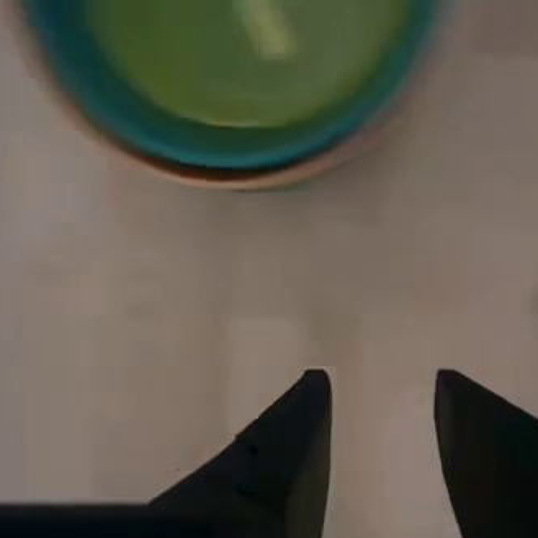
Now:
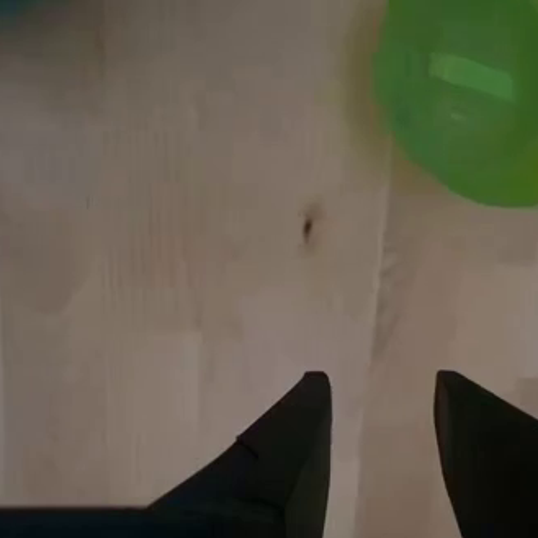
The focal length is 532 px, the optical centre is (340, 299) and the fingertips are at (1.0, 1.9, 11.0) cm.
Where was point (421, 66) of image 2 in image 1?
out of view
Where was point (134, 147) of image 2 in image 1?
[404, 251]
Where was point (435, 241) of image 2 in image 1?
out of view
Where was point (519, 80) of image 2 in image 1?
out of view
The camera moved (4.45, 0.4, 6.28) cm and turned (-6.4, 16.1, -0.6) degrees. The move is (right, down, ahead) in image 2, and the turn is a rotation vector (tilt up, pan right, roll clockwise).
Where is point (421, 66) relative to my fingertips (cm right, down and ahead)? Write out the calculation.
Same point in image 1: out of view, so can't triangulate
Depth by eye ≈ 24.8 cm
Right of the camera = (x - centre x) * depth / focal length = (421 - 340) * 24.8 / 532 = 3.8 cm
Down from the camera = (y - centre y) * depth / focal length = (66 - 299) * 24.8 / 532 = -10.9 cm
From the fingertips = (right, down, depth) - fingertips = (3.8, -10.9, 24.8) - (1.0, 1.9, 11.0) = (2.8, -12.8, 13.8) cm
Between the fingers? no
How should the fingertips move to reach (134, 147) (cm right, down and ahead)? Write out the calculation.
Same point in image 1: (404, 251)
Lens distortion: small
Corrected for the turn = (404, 251) rotated by (6.4, -16.1, 0.6) degrees = (254, 189)
Parallax in x = 254 - 134 = 120 px
Pixels from centre = 254 - 340 = -86 px
Depth = (focal length * move right - pixels from centre * move ahead) / parallax = (532 * 4.45 - (-86) * 6.28) / 120 = (2367.4 - (-540.08)) / 120 = 2907.48 / 120 = 24.2 cm
Right of the camera = (x - centre x) * depth / focal length = (134 - 340) * 24.2 / 532 = -9.4 cm
Down from the camera = (y - centre y) * depth / focal length = (147 - 299) * 24.2 / 532 = -6.9 cm
From the fingertips = (right, down, depth) - fingertips = (-9.4, -6.9, 24.2) - (1.0, 1.9, 11.0) = (-10.4, -8.8, 13.2) cm
Between the fingers? no
